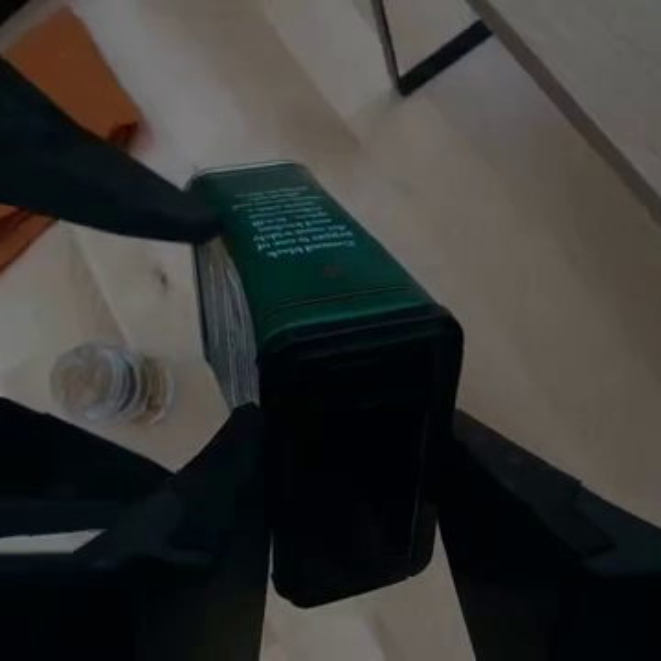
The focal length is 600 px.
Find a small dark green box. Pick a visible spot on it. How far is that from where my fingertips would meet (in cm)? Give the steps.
Where the fingertips would meet: pixel (357, 435), depth ≈ 10.9 cm
Small dark green box: pixel (333, 340), depth ≈ 8.2 cm
Ahead = object depth − fingertip depth = 8.2 − 10.9 = -2.7 cm
Right of the fingertips ≈ -0.6 cm
Down from the fingertips ≈ -1.8 cm
Total distance = √(ahead² + right² + down²) = √((-2.7)² + (-0.6)² + (-1.8)²) = 3.3 cm
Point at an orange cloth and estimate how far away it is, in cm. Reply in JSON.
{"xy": [56, 56], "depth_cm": 38.5}
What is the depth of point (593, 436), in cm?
26.8
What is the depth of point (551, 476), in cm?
7.7
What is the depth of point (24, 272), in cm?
37.7
